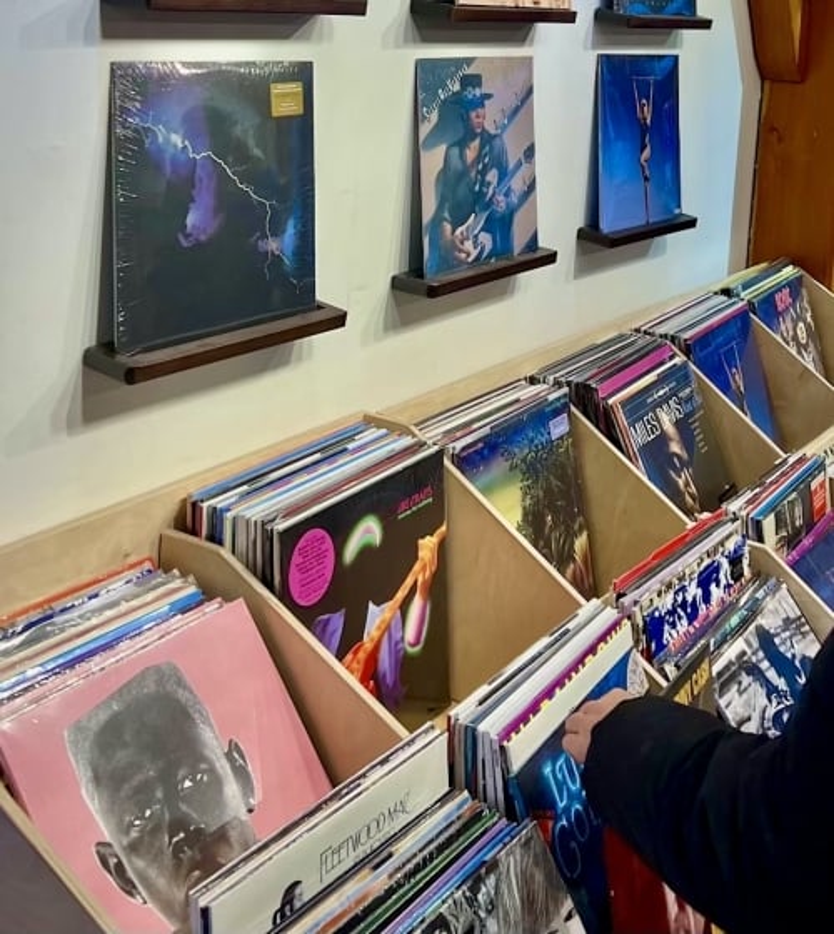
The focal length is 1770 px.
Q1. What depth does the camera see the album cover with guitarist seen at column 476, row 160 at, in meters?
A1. 2.485 meters.

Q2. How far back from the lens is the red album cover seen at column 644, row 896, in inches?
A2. 78.1 inches.

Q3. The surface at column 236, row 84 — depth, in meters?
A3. 2.097 meters.

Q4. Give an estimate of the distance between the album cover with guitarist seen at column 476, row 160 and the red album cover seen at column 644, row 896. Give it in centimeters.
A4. 105.4 centimeters.

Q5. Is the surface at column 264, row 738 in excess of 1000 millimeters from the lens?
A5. Yes.

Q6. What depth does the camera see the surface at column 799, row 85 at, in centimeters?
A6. 330.2 centimeters.

